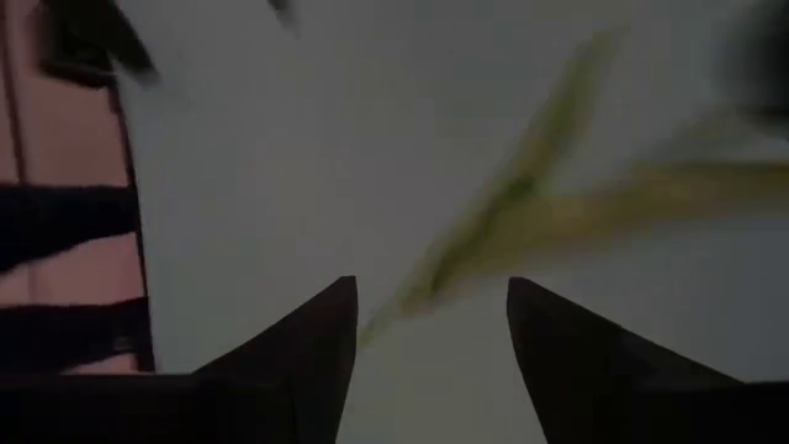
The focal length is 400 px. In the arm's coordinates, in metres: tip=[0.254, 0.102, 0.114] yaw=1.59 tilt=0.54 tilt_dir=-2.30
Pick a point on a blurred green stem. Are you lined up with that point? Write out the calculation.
Blurred green stem: pixel (518, 196)
Going straight down, the gripper lands at: (504, 258)
Offset right in the picture ~ 0.007 m
Offset up in the picture ~ 0.033 m
Picture right, in the arm's axes = (cos(yaw), sin(yaw)) = (cos(1.59), sin(1.59)) = (-0.019, 1.000)
Picture up, in the arm's axes = (-sin(yaw), cos(yaw)) = (-1.000, -0.019)
Move = offset right * picture right + offset up * picture up = 0.007 * (-0.019, 1.000) + 0.033 * (-1.000, -0.019) = (-0.033, 0.006) m
Goal = tip + move = (0.254, 0.102) + (-0.033, 0.006) = (0.221, 0.108) m
Distance to move = sqrt((-0.033)**2 + 0.006**2) = 0.034 m
Lined up (within 0.02 m)? 0.034 >= 0.02, so no
